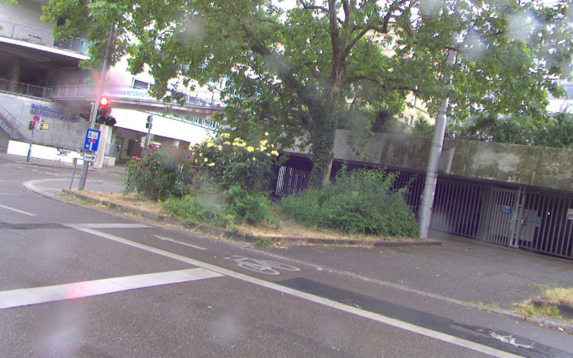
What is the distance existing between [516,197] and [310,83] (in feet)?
32.9

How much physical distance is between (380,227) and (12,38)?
129 feet

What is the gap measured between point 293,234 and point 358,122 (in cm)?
1118

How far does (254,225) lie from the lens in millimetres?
11487

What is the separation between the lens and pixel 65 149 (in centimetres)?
3781

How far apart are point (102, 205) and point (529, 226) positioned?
15879 mm

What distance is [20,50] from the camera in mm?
39779

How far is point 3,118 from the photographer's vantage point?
38.9 metres

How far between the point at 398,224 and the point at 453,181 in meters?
11.4

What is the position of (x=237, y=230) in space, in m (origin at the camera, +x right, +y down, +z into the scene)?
(-1.07, 1.09, 9.96)

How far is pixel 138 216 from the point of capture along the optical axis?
11.7 m

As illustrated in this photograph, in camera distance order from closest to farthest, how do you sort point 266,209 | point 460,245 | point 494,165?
point 266,209
point 460,245
point 494,165

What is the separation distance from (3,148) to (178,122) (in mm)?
14281

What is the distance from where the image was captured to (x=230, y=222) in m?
10.3

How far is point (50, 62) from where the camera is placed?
138 feet

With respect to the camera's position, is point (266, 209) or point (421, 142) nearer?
point (266, 209)

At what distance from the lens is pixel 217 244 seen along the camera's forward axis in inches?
363

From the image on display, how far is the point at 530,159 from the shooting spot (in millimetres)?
16998

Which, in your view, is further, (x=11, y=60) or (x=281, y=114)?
(x=11, y=60)

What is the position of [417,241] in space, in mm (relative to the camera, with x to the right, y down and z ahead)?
(4139, 1888, 13797)

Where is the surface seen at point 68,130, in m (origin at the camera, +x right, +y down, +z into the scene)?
(-18.69, -4.04, 39.99)

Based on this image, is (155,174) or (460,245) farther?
(460,245)

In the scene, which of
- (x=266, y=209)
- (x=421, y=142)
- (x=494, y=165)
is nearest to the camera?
(x=266, y=209)
